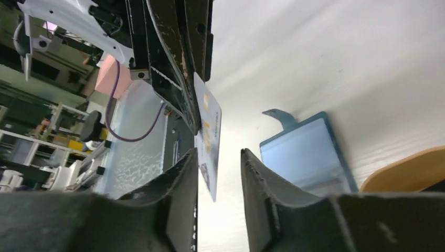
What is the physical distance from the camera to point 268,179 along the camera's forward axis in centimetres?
9.2

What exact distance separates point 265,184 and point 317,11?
366 mm

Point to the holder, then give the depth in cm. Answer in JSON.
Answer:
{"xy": [304, 153], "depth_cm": 27.3}

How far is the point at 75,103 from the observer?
4.521 m

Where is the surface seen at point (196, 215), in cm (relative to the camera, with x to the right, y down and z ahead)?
(-4.2, 14.8, 37.8)

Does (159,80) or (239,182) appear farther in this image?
(239,182)

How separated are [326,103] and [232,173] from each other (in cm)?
16.9

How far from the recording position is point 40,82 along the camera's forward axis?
4.260m

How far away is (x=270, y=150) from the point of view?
310mm

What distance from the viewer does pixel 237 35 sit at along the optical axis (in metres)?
0.504

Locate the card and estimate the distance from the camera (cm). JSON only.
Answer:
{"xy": [208, 136], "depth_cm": 15.7}

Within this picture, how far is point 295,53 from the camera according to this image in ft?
1.171

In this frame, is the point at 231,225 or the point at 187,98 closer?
the point at 187,98

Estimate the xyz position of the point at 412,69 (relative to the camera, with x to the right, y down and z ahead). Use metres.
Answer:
(0.197, -0.060, 0.232)

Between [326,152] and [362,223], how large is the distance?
9.64 inches

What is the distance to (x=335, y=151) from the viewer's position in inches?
9.78

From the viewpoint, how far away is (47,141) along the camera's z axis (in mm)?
3577

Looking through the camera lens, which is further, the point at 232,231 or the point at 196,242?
the point at 196,242

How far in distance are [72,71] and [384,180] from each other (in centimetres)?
546.3
